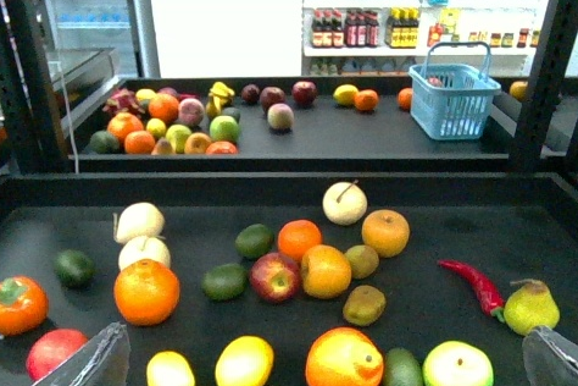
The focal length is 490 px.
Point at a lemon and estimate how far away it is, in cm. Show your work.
Pixel: (244, 365)
Endpoints: (215, 366), (273, 366)
Size in pixels = 273 - 215 = 58 px
Real size ≈ 7.4 cm
Depth = focal length * real size / size in pixels = 490 * 7.4 / 58 = 62.5 cm
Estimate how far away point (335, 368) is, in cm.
56.4
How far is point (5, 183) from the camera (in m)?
1.002
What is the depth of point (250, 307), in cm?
75.8
